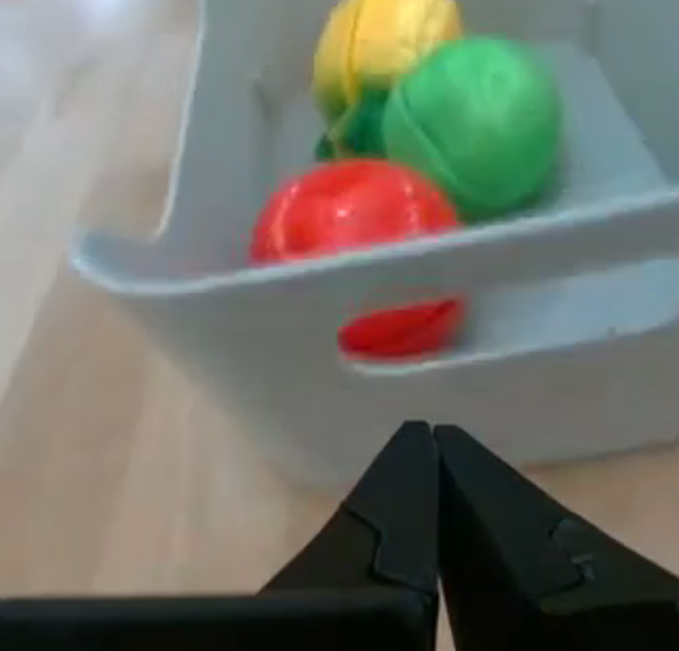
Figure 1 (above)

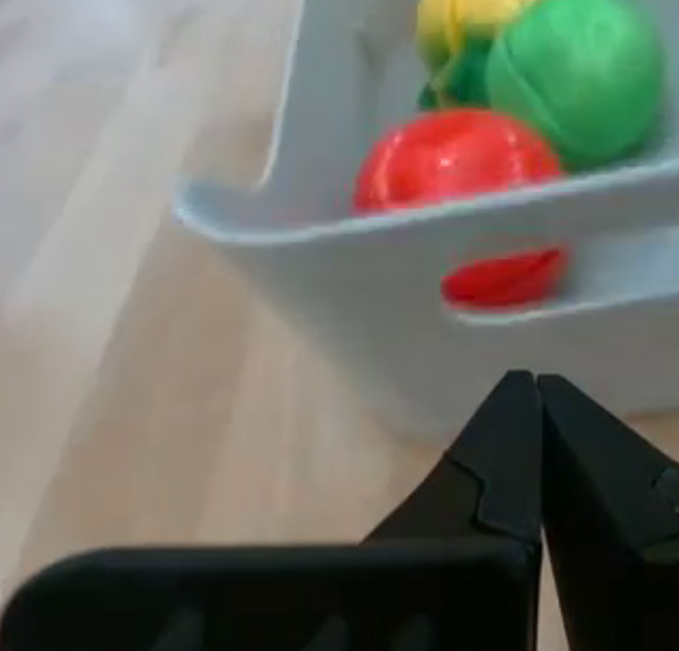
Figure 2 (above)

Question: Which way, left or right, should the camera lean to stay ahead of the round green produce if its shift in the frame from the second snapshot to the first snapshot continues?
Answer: left

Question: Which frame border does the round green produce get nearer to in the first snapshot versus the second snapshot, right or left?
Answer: left

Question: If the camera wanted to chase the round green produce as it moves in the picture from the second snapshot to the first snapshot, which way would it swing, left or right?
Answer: left

